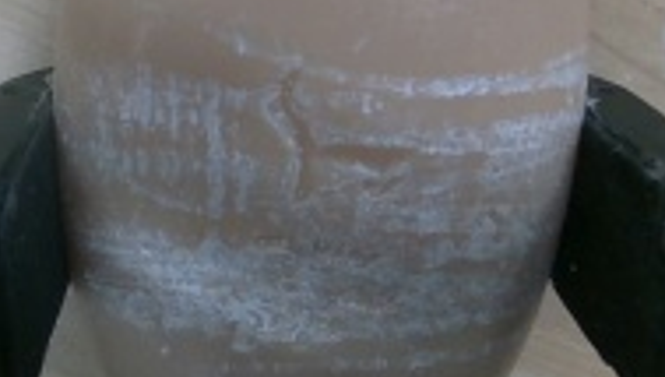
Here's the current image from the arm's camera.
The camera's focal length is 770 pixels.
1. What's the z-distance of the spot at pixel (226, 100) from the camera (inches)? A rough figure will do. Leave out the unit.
3
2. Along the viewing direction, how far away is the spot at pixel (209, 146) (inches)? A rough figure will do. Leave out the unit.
3
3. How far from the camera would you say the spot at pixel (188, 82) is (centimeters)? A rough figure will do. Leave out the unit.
7
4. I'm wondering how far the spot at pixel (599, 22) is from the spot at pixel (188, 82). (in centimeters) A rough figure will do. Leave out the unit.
6
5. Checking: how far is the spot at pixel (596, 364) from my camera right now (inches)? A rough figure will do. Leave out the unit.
5
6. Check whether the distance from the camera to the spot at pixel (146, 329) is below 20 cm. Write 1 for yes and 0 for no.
1
